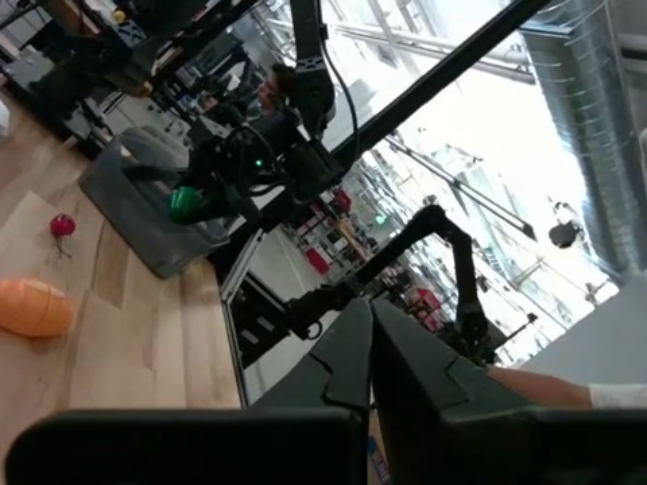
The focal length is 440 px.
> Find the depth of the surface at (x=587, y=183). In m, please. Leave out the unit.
3.147
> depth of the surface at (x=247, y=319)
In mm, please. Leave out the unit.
900
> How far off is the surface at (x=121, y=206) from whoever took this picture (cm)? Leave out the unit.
58.9
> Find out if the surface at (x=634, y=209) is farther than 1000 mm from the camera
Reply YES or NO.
YES
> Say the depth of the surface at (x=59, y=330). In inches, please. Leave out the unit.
13.9
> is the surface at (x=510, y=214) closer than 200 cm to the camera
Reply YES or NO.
NO
